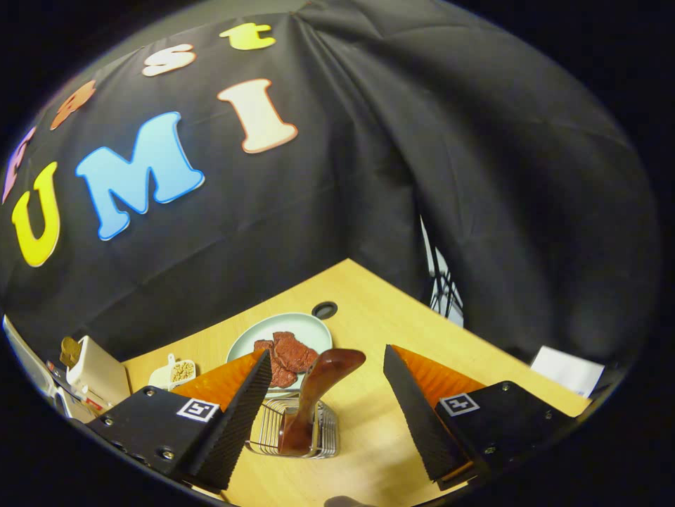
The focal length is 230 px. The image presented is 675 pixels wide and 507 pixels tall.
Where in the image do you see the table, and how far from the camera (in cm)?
[379, 317], 36.6 cm

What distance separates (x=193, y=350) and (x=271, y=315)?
21.5cm

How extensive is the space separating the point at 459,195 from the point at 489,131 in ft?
0.79

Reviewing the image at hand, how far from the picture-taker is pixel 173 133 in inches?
15.87

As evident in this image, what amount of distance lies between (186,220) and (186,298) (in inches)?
9.44

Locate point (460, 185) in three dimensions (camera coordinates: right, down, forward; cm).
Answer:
(34.7, -21.6, 54.3)

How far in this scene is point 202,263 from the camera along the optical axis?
513 mm

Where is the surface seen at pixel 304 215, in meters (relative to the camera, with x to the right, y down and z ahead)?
(-0.090, -0.121, 0.614)

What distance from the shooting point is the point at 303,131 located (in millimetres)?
573

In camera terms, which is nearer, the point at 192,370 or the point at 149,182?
the point at 192,370

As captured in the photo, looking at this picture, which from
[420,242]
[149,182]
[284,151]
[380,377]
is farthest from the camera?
[420,242]

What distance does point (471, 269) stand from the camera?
1.959ft

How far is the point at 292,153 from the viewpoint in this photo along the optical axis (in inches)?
22.53

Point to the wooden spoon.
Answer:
[323, 380]

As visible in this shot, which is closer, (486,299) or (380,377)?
(380,377)

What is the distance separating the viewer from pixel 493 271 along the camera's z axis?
1.805ft

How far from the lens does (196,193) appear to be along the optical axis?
477 mm

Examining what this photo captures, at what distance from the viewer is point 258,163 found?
53.7 centimetres

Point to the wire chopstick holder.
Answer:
(328, 432)

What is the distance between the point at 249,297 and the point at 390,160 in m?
0.62
